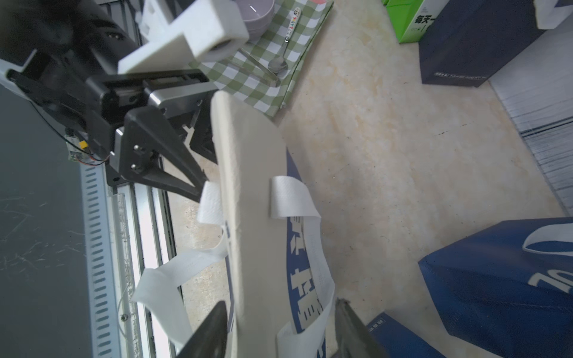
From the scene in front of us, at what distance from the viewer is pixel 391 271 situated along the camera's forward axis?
1.090 ft

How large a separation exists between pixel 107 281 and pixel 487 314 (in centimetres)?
54.1

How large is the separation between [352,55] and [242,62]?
0.765 ft

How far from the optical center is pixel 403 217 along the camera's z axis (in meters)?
0.352

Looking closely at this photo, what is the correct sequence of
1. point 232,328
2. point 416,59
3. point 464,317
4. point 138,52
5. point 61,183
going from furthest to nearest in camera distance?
point 416,59 → point 61,183 → point 464,317 → point 138,52 → point 232,328

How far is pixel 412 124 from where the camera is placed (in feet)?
1.290

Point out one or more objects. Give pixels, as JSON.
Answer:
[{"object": "white handle", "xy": [294, 198]}]

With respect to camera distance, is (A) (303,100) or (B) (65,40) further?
(A) (303,100)

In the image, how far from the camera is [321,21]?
42.0 cm

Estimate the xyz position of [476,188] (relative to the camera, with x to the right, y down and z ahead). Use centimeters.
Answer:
(35.3, -0.3, 36.5)

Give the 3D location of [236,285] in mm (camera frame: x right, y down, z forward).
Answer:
(-22, 42, 96)

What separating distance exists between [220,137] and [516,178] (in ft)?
1.759

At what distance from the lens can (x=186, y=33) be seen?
0.126 meters

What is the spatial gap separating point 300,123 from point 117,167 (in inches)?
11.99

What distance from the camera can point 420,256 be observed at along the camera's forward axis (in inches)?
13.31

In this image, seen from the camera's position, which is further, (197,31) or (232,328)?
(197,31)

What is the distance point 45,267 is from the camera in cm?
32.5

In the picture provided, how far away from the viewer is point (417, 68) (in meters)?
0.424
